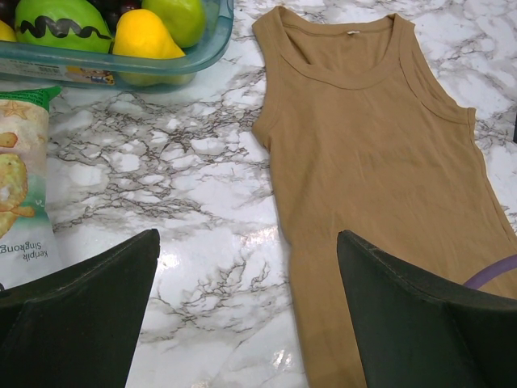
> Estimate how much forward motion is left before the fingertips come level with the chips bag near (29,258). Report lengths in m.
0.037
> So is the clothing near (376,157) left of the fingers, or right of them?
right
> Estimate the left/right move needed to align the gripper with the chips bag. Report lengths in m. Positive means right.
-0.171
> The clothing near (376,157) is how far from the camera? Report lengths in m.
0.425
